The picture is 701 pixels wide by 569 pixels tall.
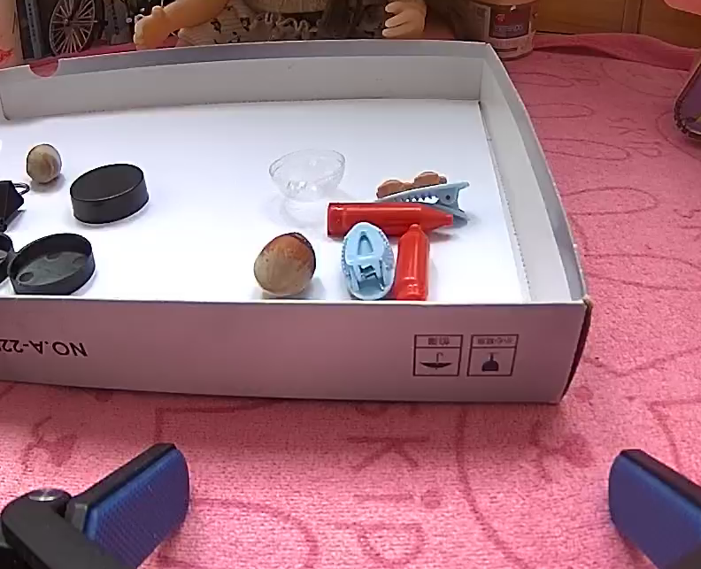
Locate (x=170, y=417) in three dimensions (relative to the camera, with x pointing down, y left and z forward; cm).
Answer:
(3.7, 5.1, 17.7)

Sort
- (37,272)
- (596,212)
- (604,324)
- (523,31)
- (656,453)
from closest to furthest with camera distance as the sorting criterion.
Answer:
(656,453)
(604,324)
(37,272)
(596,212)
(523,31)

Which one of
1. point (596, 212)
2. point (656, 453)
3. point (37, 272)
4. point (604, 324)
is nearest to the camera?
point (656, 453)

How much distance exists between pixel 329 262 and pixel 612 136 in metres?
0.182

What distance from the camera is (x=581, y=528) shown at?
143 millimetres

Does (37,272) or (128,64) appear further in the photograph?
(128,64)

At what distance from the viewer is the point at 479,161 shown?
0.957 ft

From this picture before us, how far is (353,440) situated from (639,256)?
0.136m

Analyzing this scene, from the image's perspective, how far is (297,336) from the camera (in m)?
0.165

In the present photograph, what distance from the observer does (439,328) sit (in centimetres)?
16.1

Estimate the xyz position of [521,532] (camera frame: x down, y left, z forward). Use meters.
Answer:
(0.059, -0.040, 0.145)

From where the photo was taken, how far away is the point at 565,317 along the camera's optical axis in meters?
0.157

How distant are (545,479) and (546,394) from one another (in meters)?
0.026

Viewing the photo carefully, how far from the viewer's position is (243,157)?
0.302 meters

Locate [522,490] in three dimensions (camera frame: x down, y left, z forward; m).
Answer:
(0.051, -0.042, 0.154)

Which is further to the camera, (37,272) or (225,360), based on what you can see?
(37,272)

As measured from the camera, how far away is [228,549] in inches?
5.68

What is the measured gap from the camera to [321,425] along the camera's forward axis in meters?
0.175

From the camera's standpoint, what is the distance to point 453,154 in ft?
0.980

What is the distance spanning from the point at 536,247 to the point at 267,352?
0.097 meters

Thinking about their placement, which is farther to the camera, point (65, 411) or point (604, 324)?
point (604, 324)

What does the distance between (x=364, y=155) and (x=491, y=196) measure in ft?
0.214

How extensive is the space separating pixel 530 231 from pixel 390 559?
0.125m
